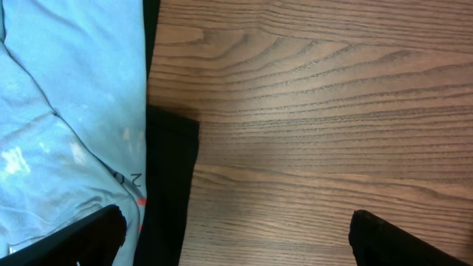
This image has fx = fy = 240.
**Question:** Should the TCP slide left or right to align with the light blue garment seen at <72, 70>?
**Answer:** Looks like left.

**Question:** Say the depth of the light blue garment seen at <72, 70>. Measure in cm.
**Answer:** 20.1 cm, roughly.

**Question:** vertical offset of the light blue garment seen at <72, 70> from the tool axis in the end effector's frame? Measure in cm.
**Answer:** I'd say 3.2 cm up.

